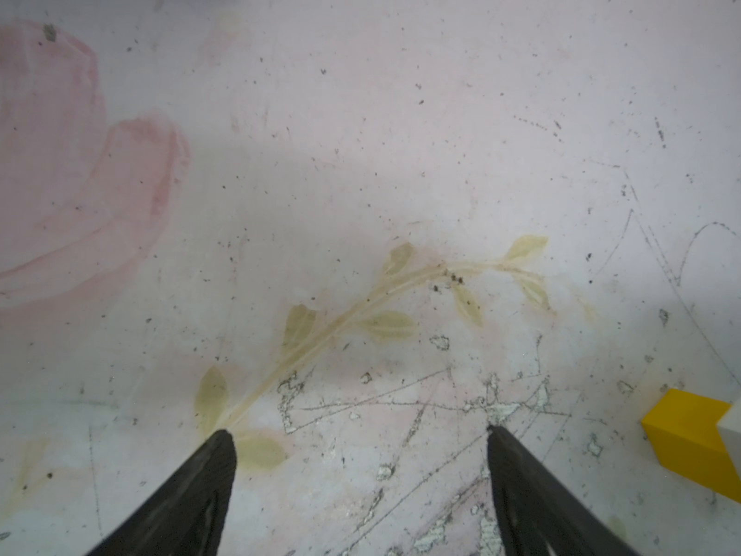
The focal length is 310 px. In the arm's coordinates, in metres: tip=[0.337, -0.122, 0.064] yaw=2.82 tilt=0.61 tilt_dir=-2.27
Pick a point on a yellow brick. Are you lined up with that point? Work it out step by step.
Yellow brick: at (683, 418)
Going straight down, the gripper lands at: (334, 399)
Gap right in the picture ~ 0.193 m
Gap up in the picture ~ -0.019 m
Picture right, in the arm's axes = (cos(yaw), sin(yaw)) = (cos(2.82), sin(2.82)) = (-0.949, 0.316)
Picture up, in the arm's axes = (-sin(yaw), cos(yaw)) = (-0.316, -0.949)
Move = gap right * picture right + gap up * picture up = 0.193 * (-0.949, 0.316) + (-0.019) * (-0.316, -0.949) = (-0.177, 0.079) m
Target = tip + move = (0.337, -0.122) + (-0.177, 0.079) = (0.160, -0.043) m
Length of the move = sqrt((-0.177)**2 + 0.079**2) = 0.194 m
Lined up (within 0.02 m)? 0.194 >= 0.02, so no
